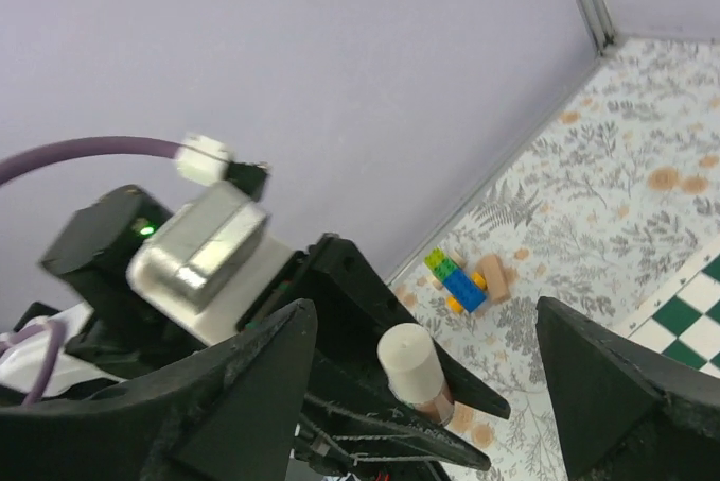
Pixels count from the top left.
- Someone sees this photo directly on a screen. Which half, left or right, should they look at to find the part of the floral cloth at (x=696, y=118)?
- right
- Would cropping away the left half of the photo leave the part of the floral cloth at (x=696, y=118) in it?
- yes
